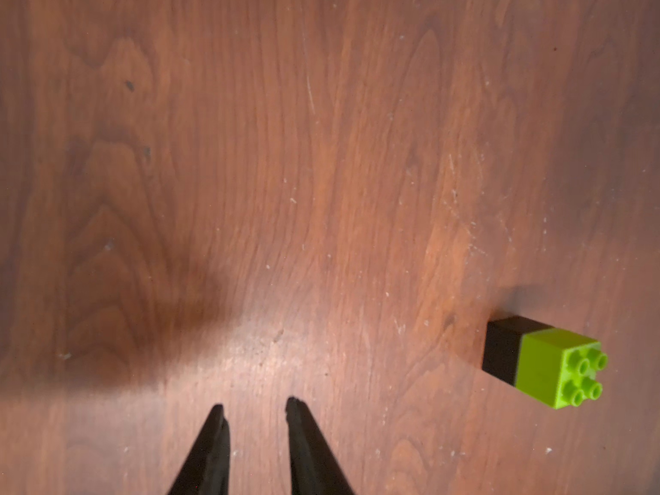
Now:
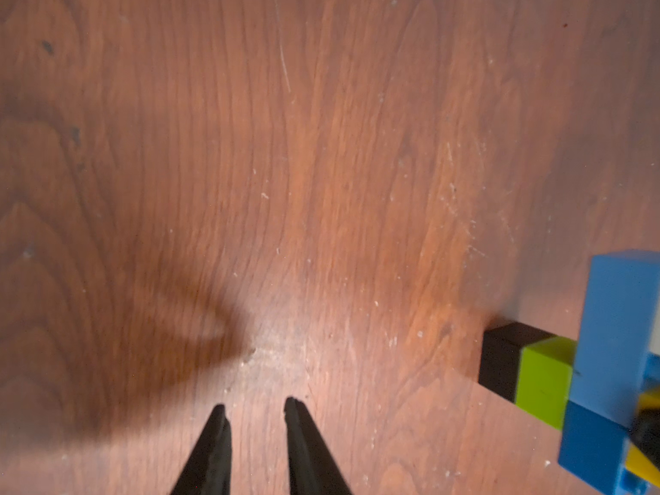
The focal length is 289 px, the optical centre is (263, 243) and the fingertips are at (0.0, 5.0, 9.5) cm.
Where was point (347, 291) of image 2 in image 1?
[361, 283]
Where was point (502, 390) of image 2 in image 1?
[504, 375]
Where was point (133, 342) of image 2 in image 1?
[185, 321]
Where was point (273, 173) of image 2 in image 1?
[300, 182]
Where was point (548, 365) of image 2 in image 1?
[546, 351]
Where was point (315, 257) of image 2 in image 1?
[334, 253]
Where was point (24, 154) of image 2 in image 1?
[109, 168]
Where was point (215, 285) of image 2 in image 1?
[251, 274]
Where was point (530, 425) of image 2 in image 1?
[530, 413]
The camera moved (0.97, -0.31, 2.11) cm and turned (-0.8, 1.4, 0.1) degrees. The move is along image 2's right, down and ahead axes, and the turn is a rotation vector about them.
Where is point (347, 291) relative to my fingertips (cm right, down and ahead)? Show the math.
Same point in image 1: (361, 283)
Lens distortion: small
Without the rotation = (361, 283) rotated by (0.8, -1.4, -0.1) degrees = (353, 278)
Shift in y = 278 − 291 = -13 px
Pixels from centre = 278 − 243 = 35 px
Depth = (focal length × move down − pixels from centre × move ahead) ÷ shift = (289 × (-0.31) − 35 × 2.11) ÷ (-13) = (-89.59 − 73.85) ÷ (-13) = -163.44 ÷ (-13) = 12.6 cm
Right of the camera = (x − centre x) × depth ÷ focal length = (347 − 263) × 12.6 ÷ 289 = 3.7 cm
Down from the camera = (y − centre y) × depth ÷ focal length = (291 − 243) × 12.6 ÷ 289 = 2.1 cm
Offset = (right, down, depth) − fingertips = (3.7, 2.1, 12.6) − (0.0, 5.0, 9.5) = (3.7, -2.9, 3.1) cm
Between the fingers? no
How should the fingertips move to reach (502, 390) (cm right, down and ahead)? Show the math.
Same point in image 1: (504, 375)
Lens distortion: small
Without the rotation = (504, 375) rotated by (0.8, -1.4, -0.1) degrees = (491, 367)
Shift in y = 367 − 390 = -23 px
Pixels from centre = 367 − 243 = 124 px
Depth = (focal length × move down − pixels from centre × move ahead) ÷ shift = (289 × (-0.31) − 124 × 2.11) ÷ (-23) = (-89.59 − 261.64) ÷ (-23) = -351.23 ÷ (-23) = 15.3 cm
Right of the camera ≈ 12.7 cm
Down from the camera ≈ 7.3 cm
Offset = (right, down, depth) − fingertips = (12.7, 7.3, 15.3) − (0.0, 5.0, 9.5) = (12.7, 2.3, 5.8) cm
Between the fingers? no
